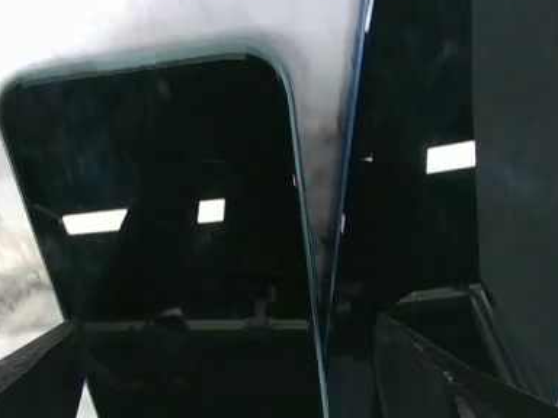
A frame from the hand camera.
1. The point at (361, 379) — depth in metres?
0.164 metres
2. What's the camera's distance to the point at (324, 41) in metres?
0.136 metres
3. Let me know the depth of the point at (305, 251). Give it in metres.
0.145 metres
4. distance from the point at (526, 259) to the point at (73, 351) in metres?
0.117 metres
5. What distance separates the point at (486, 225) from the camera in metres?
0.145 metres
